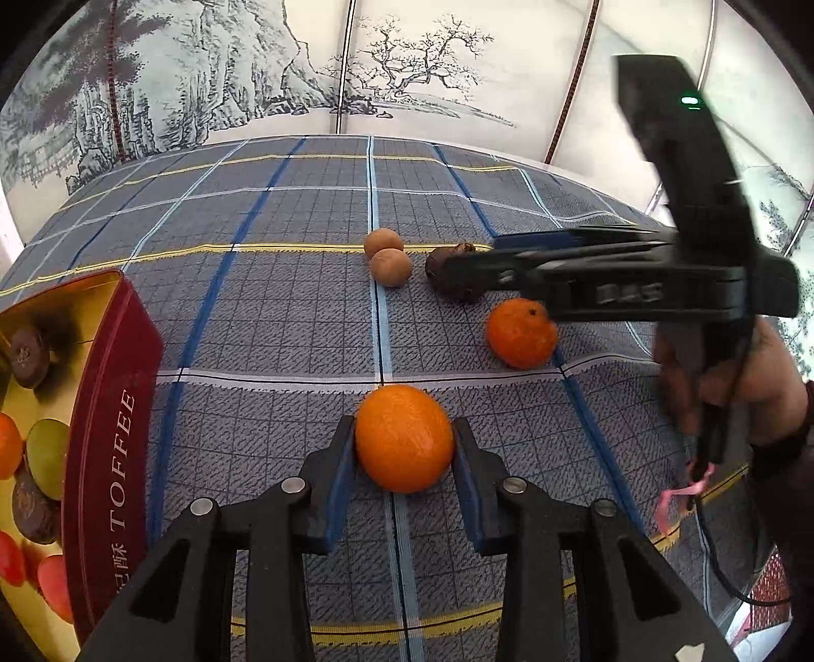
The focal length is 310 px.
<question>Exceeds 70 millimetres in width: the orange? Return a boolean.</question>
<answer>False</answer>
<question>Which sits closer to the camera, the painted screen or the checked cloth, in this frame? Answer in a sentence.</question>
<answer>Comparing the painted screen and the checked cloth, the smaller distance from the camera belongs to the checked cloth.</answer>
